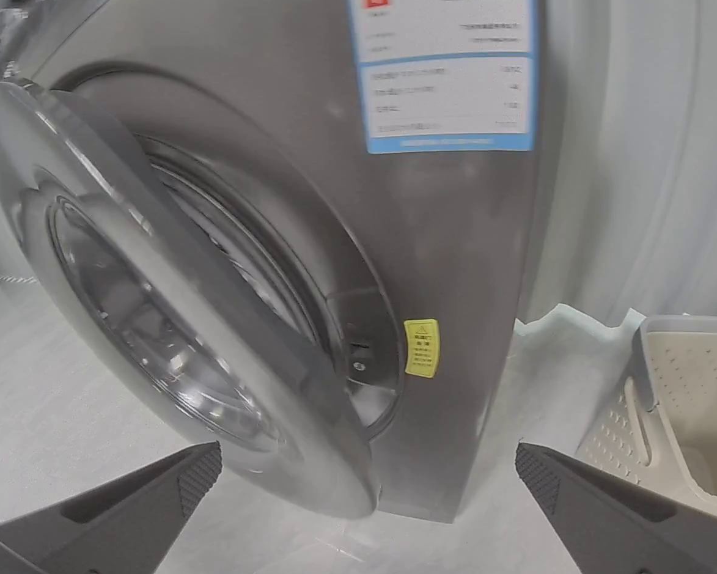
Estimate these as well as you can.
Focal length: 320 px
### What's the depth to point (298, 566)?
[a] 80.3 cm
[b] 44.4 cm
b

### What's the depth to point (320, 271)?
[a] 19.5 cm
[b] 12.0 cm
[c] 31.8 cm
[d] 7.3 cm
a

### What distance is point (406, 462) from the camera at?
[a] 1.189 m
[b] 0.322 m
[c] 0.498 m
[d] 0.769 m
b

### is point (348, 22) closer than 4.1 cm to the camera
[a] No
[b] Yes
a

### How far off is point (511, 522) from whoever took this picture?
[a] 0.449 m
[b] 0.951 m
a

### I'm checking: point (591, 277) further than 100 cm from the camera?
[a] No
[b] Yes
a

